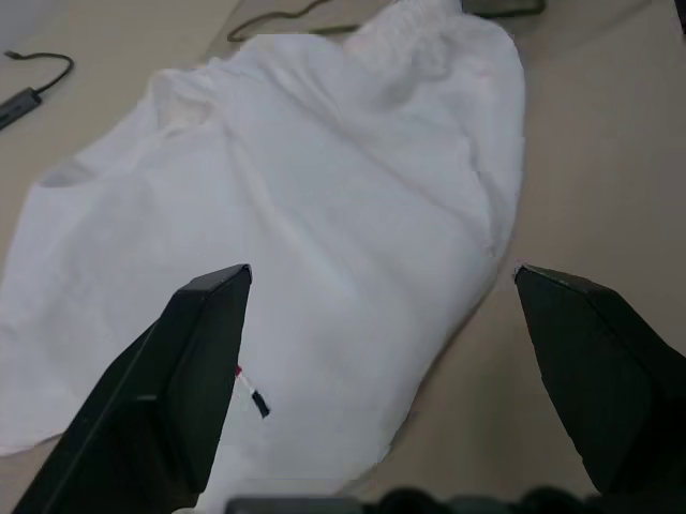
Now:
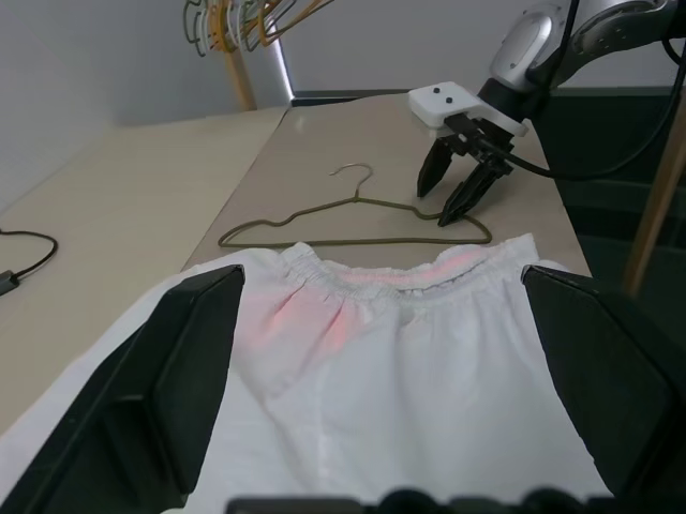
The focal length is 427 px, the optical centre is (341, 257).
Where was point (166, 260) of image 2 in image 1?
[177, 64]
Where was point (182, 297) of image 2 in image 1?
on the gripper
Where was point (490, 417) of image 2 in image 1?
[512, 176]
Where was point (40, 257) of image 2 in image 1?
[56, 74]
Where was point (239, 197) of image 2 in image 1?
out of view
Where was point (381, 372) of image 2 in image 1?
[389, 135]
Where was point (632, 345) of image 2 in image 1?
on the gripper
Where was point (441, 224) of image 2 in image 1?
out of view
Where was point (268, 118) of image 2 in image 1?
out of view
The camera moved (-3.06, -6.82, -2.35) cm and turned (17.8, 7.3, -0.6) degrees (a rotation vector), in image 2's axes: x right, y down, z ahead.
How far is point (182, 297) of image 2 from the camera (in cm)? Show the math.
Match in image 1: it moves with the camera, so can't triangulate
Depth ≈ 7.8 cm
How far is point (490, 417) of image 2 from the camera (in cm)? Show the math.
Match in image 1: (512, 176)
Lens distortion: small
Without the rotation = (512, 176) rotated by (-17.8, -7.3, 0.6) degrees = (450, 312)
Parallax in y = 312 - 417 = -105 px
Pixels from centre = 312 - 257 = 55 px
Depth = (focal length × move down - pixels from centre × move ahead) / parallax = (427 × (-6.82) - 55 × (-2.35)) / (-105) = (-2912.14 - (-129.25)) / (-105) = -2782.89 / (-105) = 26.5 cm
